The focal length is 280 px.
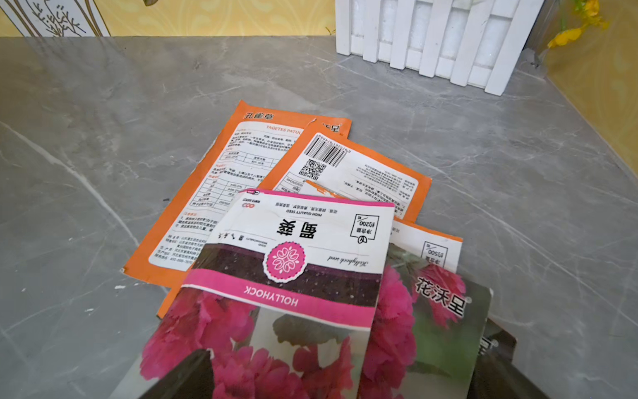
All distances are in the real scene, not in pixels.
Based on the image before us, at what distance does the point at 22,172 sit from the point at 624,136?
568mm

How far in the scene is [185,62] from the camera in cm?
35.6

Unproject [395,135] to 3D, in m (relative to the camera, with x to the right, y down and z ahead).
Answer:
(0.072, -0.056, 0.258)

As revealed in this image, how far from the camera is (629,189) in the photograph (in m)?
0.205

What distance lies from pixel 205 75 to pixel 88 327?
0.263 metres

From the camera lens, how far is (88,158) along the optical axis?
0.834ft

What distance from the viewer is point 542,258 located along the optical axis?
0.175 m

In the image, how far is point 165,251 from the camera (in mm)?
191

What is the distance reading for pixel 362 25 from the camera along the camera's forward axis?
12.71 inches

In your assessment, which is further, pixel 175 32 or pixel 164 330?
pixel 175 32

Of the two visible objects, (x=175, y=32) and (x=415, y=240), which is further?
(x=175, y=32)

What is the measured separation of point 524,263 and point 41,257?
0.318 metres

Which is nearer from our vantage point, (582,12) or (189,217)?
(189,217)

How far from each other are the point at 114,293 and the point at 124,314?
16mm

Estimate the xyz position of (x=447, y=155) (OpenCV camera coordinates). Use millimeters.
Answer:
(113, -36, 238)

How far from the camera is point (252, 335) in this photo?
0.140m

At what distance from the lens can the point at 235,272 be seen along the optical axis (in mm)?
161

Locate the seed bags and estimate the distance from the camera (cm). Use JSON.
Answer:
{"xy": [290, 247], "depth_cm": 16.7}
